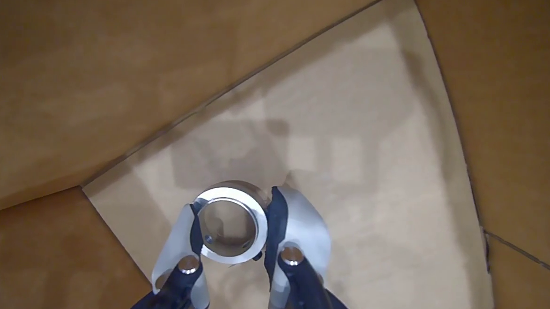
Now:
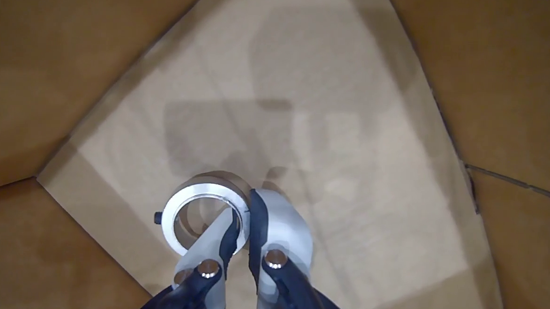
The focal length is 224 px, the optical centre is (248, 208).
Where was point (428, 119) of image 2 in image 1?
[457, 187]
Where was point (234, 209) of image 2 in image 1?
moved
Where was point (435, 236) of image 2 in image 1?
[448, 288]
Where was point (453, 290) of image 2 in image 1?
out of view
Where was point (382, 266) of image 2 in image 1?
out of view
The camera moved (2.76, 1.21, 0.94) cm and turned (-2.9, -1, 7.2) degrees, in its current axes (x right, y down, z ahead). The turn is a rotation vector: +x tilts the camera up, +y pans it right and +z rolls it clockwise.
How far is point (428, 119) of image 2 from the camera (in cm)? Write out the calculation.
Match in image 1: (457, 187)
Lens distortion: too large to triangulate
Depth by eye ~ 10.5 cm
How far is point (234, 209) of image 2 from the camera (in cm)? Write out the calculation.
Match in image 1: it moved, so can't triangulate
Depth by eye ~ 12.0 cm
